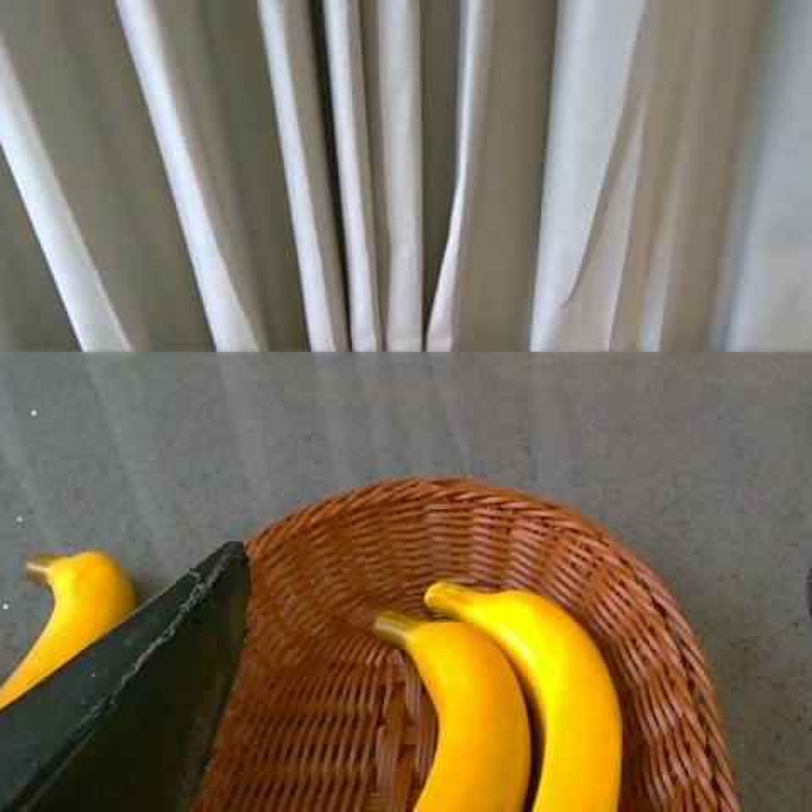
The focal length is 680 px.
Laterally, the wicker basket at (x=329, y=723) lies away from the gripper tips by 3.1 inches left.
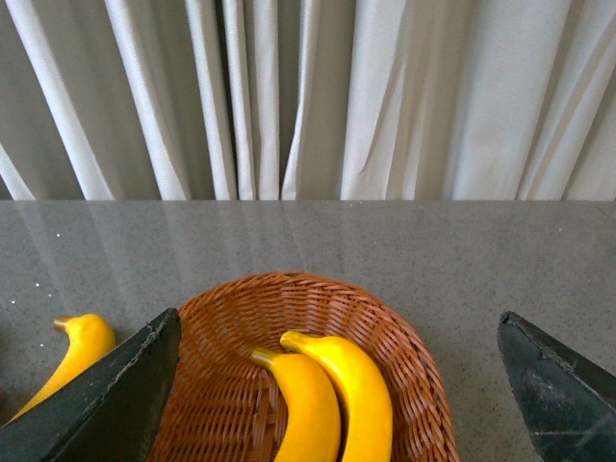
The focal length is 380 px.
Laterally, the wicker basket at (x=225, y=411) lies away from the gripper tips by 3.1 inches left.
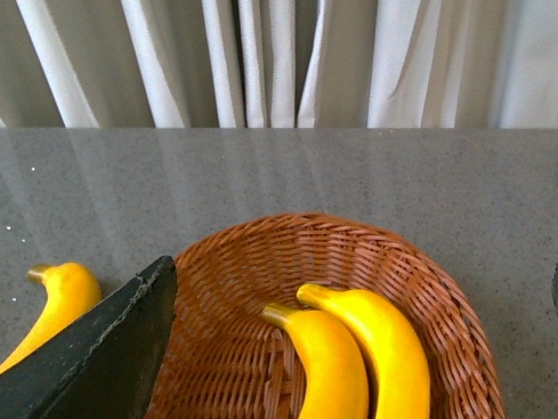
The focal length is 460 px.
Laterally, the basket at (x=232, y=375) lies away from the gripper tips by 3.0 inches left.
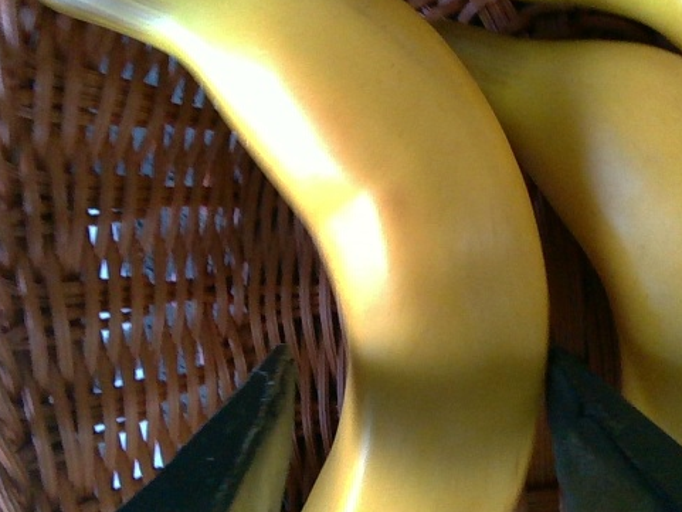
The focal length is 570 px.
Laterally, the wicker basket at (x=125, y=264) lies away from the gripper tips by 2.6 inches left.
